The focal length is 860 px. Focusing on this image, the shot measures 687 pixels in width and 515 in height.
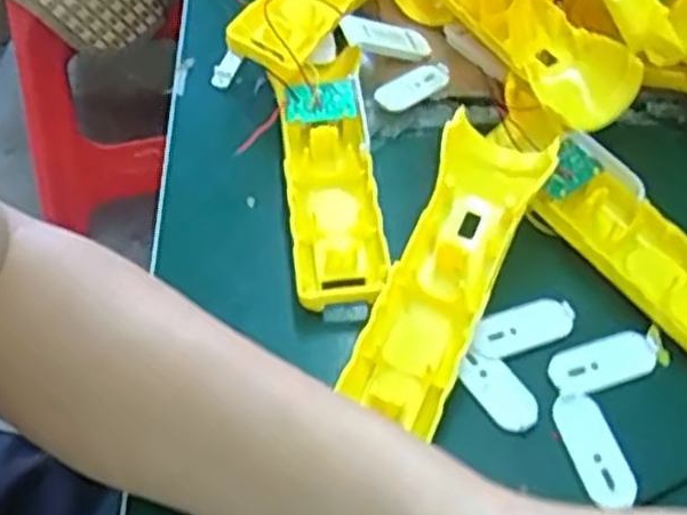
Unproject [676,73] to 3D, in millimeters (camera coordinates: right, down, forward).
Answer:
(182, -101, 455)

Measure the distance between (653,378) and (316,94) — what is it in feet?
0.691

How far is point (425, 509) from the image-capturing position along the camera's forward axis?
0.242m

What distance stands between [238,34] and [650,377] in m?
0.266

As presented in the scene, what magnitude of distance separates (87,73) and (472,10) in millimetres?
1231

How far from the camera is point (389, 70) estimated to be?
0.484 meters

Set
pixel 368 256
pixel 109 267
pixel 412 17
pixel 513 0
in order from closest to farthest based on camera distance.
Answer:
pixel 109 267 < pixel 368 256 < pixel 513 0 < pixel 412 17

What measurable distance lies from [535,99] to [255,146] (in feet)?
0.485

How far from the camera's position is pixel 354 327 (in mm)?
387

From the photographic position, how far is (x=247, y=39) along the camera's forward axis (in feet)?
1.465

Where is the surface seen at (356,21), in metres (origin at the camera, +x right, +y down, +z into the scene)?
(0.007, -0.130, 0.461)

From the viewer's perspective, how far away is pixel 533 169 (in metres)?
0.399

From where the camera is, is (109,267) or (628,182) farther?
(628,182)

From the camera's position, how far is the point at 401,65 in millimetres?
480

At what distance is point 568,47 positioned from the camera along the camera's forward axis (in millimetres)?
443

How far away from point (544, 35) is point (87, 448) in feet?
1.025

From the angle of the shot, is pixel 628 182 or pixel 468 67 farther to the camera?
pixel 468 67

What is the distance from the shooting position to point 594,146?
1.358ft

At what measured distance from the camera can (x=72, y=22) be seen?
1.028m

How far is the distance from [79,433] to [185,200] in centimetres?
15.5

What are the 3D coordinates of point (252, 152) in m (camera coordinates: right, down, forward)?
(-0.047, -0.055, 0.445)

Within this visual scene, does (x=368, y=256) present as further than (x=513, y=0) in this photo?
No

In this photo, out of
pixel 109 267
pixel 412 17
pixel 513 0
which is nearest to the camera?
pixel 109 267
